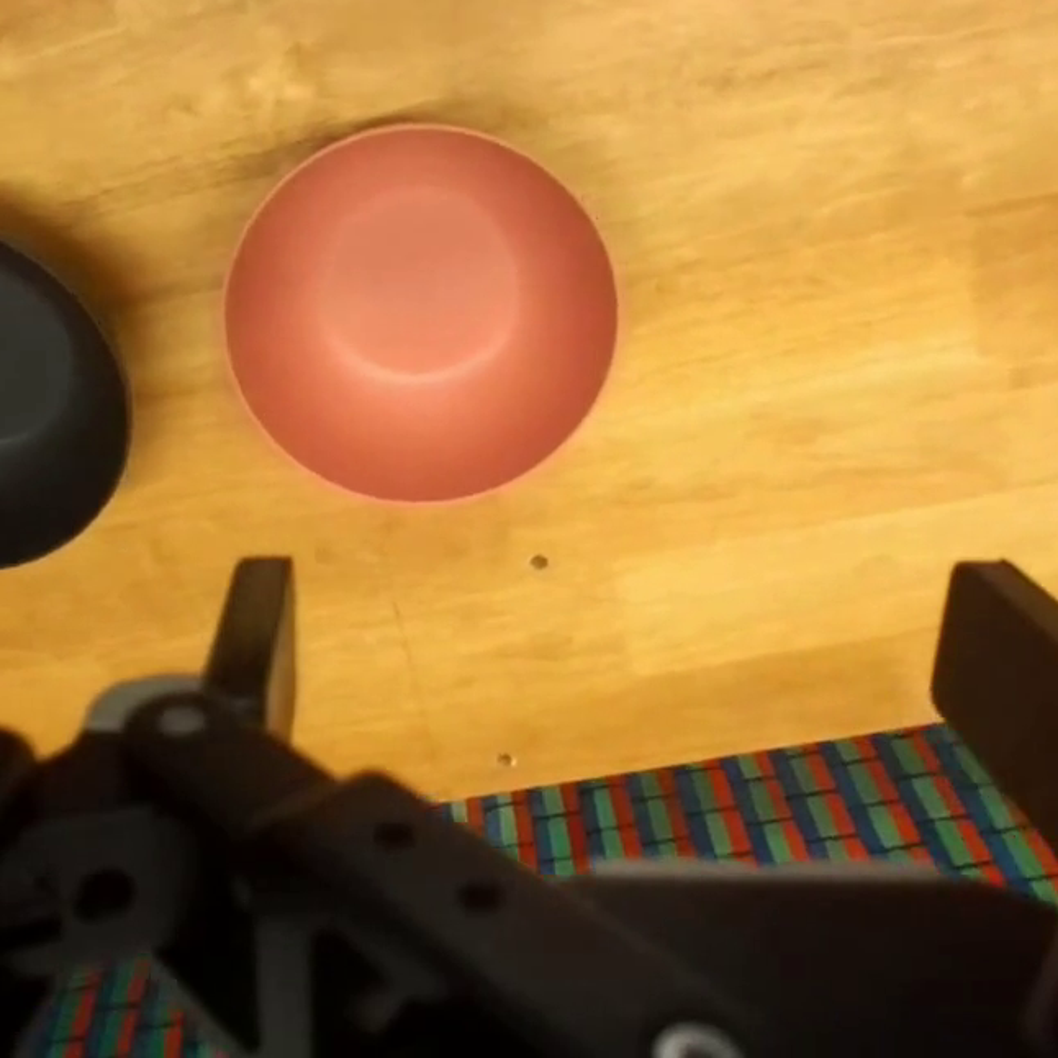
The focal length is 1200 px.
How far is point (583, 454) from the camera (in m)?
0.61
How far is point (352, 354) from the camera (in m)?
0.58
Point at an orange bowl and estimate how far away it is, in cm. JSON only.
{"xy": [420, 282], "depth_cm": 56.8}
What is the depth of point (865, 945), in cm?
8.8
